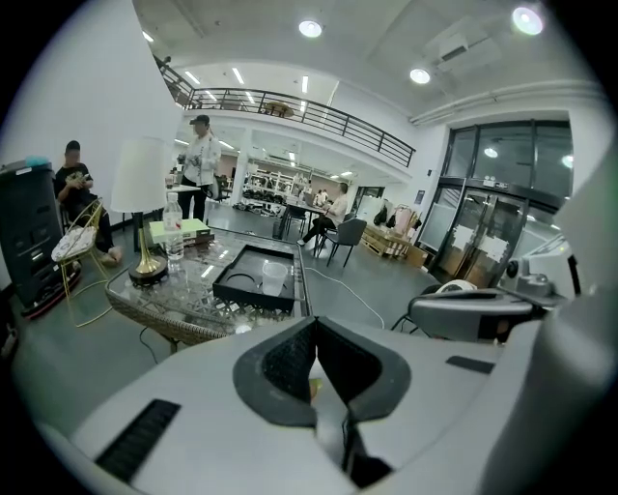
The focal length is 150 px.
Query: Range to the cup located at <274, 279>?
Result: 0.35 m
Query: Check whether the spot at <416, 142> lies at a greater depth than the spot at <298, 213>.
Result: Yes
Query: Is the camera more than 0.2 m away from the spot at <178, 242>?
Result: Yes
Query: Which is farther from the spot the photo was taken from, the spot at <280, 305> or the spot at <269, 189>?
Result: The spot at <269, 189>
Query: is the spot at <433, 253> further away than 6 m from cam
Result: No
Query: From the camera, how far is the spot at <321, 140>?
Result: 3.52 m
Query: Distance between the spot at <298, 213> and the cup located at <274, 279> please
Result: 2.58 m
